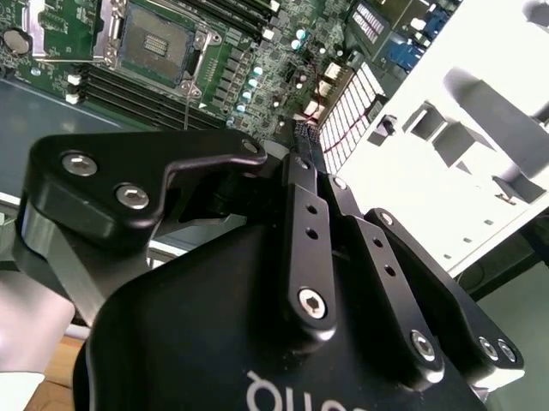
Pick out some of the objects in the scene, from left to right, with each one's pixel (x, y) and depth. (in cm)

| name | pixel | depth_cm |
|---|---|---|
| metal CPU socket | [153, 47] | 30.5 |
| black memory slot | [165, 106] | 34.1 |
| green circuit board | [248, 83] | 32.5 |
| white metal panel | [457, 216] | 46.1 |

